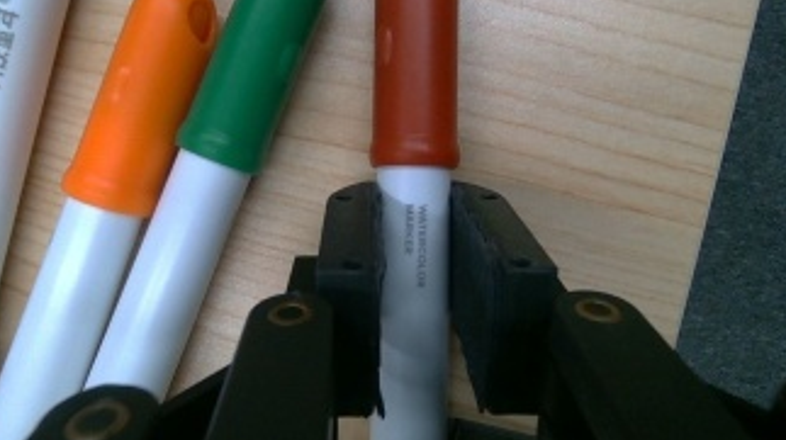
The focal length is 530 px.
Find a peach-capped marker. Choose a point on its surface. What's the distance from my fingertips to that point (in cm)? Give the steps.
Where the fingertips would meet: pixel (408, 218), depth: about 11.2 cm
Peach-capped marker: pixel (115, 178), depth: about 9.9 cm
Forward = object depth - fingertip depth = 9.9 - 11.2 = -1.3 cm
Right of the fingertips: about -5.6 cm
Down from the fingertips: about -0.8 cm
Distance = sqrt(forward^2 + right^2 + down^2) = sqrt((-1.3)^2 + (-5.6)^2 + (-0.8)^2) = 5.8 cm
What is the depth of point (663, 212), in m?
0.112
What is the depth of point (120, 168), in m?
0.099
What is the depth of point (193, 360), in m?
0.112
